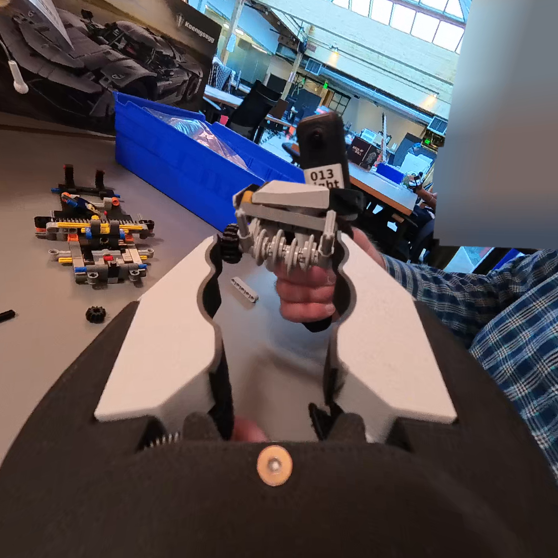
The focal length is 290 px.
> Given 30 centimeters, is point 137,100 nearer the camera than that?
No
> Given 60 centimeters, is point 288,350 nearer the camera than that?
Yes
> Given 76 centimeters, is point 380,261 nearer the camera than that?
Yes
